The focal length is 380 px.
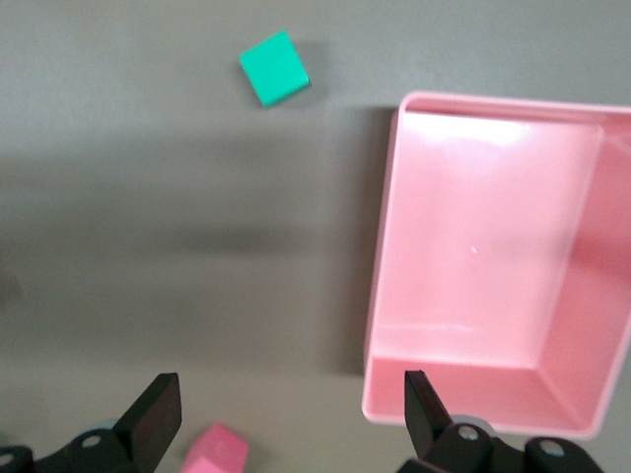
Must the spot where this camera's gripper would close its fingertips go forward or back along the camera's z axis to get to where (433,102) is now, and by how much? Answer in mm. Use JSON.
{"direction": "forward", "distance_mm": 162}

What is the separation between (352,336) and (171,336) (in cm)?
23.2

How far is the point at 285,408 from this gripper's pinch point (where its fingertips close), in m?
0.39

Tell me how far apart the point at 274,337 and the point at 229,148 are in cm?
23.7

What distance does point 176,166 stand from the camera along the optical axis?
0.42 meters

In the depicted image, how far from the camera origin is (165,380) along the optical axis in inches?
5.49

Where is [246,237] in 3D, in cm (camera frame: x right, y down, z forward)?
(-8.2, 0.0, 44.3)

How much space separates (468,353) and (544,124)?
0.919ft

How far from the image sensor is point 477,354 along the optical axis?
0.48 meters

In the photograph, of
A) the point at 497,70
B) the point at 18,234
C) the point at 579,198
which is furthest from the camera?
the point at 18,234

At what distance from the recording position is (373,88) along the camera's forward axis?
388 mm

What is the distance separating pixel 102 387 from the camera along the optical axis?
0.52 m

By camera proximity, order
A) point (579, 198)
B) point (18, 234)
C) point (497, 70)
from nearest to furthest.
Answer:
point (497, 70) < point (579, 198) < point (18, 234)

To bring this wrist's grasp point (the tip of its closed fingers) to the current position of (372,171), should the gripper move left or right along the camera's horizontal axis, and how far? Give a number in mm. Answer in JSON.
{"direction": "right", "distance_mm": 70}

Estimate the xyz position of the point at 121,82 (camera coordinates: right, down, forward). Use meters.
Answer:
(-0.205, -0.163, 0.396)

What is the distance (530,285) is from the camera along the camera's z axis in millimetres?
446

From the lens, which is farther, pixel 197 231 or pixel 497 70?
pixel 197 231

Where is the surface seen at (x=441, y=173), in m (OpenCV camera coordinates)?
(0.133, -0.069, 0.412)

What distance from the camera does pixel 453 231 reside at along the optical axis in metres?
0.43

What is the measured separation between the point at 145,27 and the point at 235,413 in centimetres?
47.8

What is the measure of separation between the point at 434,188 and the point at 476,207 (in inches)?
2.08

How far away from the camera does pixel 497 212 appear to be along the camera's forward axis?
422mm

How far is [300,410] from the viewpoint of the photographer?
0.52m

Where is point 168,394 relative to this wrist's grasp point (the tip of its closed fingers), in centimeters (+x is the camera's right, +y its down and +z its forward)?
(-4.3, -0.3, -2.7)

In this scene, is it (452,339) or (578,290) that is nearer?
(578,290)

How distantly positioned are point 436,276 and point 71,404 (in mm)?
524

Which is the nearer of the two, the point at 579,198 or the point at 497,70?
the point at 497,70
